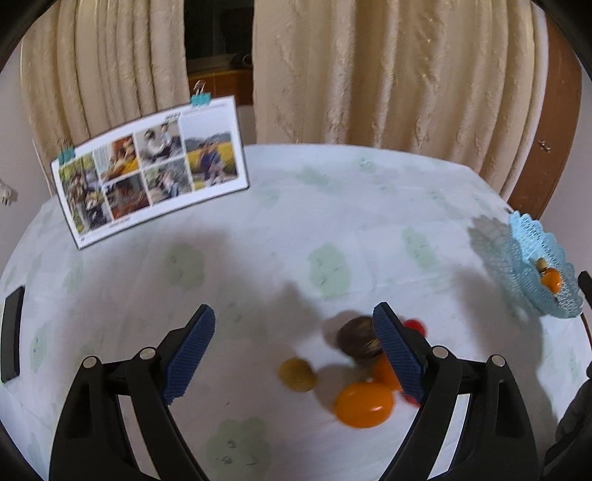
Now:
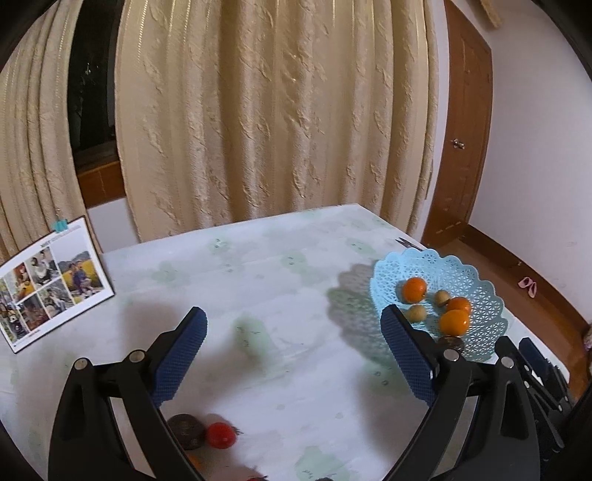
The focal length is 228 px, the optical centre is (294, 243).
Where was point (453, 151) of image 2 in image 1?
[539, 151]
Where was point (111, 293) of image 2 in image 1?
[245, 185]
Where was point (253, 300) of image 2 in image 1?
[413, 218]
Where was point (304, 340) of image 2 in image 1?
[461, 262]
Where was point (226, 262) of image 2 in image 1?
[376, 180]
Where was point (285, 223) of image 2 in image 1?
[419, 163]
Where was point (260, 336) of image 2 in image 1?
[427, 250]
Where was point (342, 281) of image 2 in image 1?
[476, 224]
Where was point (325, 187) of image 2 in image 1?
[433, 145]
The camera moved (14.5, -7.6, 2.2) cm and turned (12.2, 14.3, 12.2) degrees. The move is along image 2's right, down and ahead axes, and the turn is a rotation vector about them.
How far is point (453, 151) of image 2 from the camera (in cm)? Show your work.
Match in image 1: (539, 151)
Lens distortion: too large to triangulate
Depth ≈ 120.1 cm
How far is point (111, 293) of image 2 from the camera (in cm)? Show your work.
Match in image 1: (245, 185)
Lens distortion: too large to triangulate
Depth ≈ 28.2 cm
